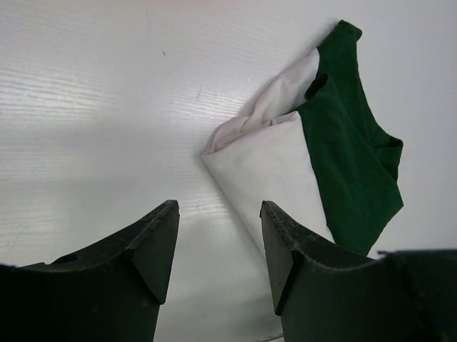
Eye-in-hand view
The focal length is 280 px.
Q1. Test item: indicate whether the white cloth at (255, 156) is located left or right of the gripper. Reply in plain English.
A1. The white cloth at (255, 156) is positioned to the gripper's right.

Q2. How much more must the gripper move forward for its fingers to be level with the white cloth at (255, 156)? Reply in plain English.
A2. The approach depth from the fingertips to the white cloth at (255, 156) is about 106 millimeters.

